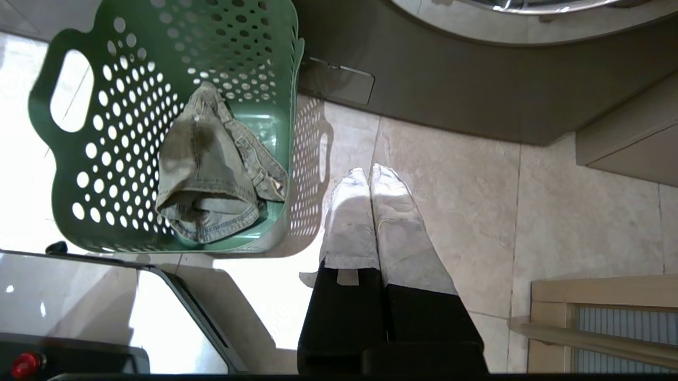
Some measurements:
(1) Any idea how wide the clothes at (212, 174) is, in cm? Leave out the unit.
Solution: 21.0
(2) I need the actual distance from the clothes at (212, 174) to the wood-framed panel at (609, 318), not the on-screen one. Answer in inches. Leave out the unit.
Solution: 25.7
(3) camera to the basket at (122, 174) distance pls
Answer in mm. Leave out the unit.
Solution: 494
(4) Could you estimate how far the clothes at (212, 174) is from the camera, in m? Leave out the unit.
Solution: 0.569
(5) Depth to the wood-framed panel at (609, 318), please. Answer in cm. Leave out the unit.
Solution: 49.7
